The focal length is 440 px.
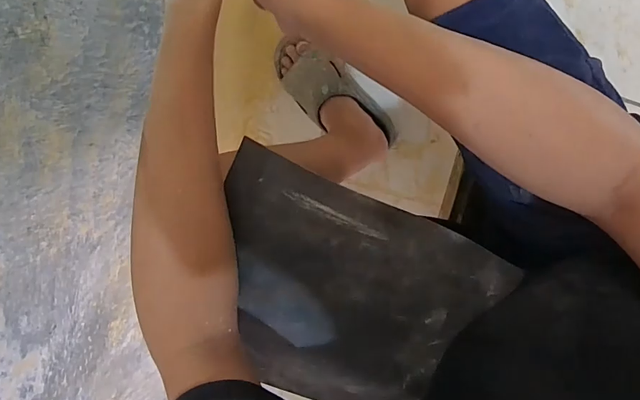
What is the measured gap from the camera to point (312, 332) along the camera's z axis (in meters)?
0.39

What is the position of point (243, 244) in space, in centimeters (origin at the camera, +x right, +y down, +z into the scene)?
(-6.2, 3.6, 35.1)

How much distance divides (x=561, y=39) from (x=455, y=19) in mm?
85

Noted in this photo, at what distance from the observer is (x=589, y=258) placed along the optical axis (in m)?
0.28

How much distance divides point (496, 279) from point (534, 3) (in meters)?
0.24

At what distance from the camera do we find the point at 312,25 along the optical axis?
29.1 centimetres

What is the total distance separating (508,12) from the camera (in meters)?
0.27

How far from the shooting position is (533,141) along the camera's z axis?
10.39 inches

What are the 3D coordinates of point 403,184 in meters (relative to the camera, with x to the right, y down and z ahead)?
(0.163, -0.030, 0.858)

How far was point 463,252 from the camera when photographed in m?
0.38

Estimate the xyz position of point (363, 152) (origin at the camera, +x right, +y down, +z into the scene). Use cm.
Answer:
(6.9, -7.4, 68.8)

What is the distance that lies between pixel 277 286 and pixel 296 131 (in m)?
0.55

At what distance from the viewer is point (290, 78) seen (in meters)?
0.75

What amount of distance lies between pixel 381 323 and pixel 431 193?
52.4 cm

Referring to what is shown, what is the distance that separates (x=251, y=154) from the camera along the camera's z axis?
0.33 meters

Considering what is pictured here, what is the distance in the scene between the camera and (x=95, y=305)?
50.3cm
